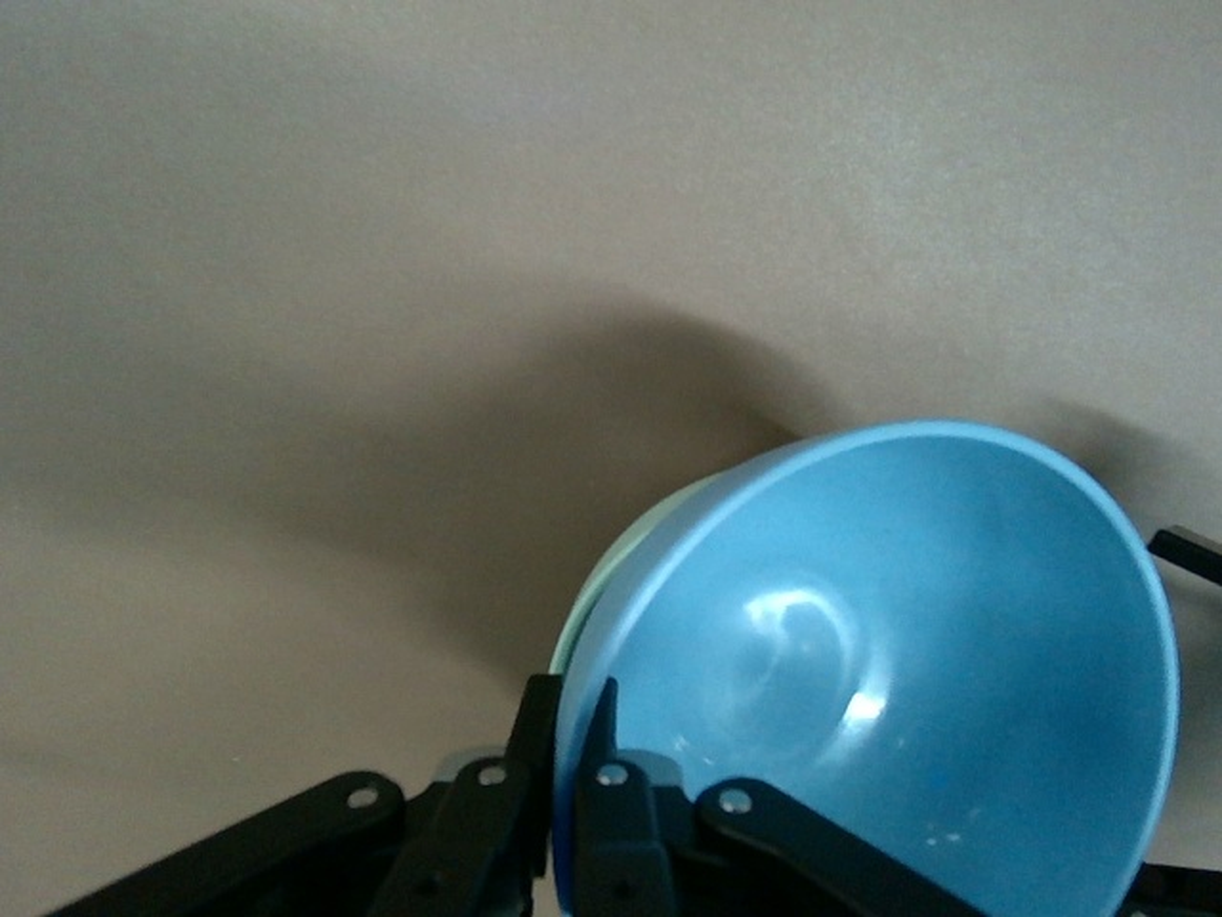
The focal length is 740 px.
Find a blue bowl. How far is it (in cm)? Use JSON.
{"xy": [902, 621], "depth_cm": 19.0}
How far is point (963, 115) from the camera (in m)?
0.19
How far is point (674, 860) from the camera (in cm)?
10.6
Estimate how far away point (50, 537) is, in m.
0.23
